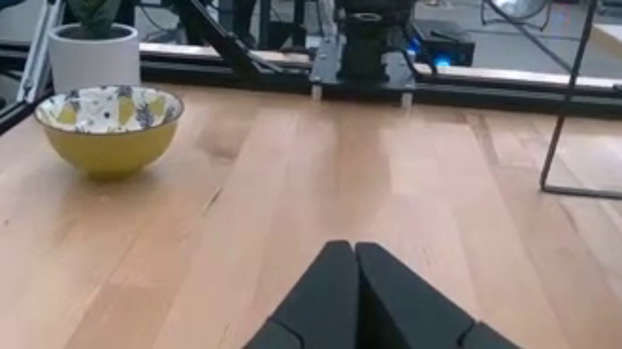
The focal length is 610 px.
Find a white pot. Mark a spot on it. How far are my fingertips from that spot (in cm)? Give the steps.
Where the fingertips would meet: pixel (354, 284), depth: about 10.9 cm
White pot: pixel (91, 55), depth: about 64.6 cm
Ahead = object depth - fingertip depth = 64.6 - 10.9 = 53.7 cm
Right of the fingertips: about -22.6 cm
Down from the fingertips: about -15.0 cm
Total distance = sqrt(ahead^2 + right^2 + down^2) = sqrt(53.7^2 + (-22.6)^2 + (-15.0)^2) = 60.2 cm
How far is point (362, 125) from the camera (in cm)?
68.6
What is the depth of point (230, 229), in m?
0.483
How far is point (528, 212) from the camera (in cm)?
53.4
